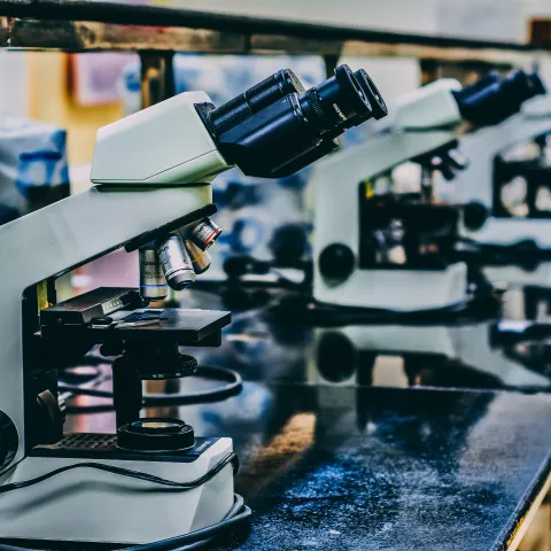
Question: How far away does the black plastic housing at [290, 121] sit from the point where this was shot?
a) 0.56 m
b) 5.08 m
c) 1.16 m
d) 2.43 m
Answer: c

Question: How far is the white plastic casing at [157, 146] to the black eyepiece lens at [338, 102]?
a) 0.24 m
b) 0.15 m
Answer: b

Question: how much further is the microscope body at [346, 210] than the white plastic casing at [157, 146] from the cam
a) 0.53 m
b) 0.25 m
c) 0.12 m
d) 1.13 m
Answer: d

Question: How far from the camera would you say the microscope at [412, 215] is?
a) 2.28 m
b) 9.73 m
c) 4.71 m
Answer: a

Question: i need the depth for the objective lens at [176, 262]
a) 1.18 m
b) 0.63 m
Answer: a

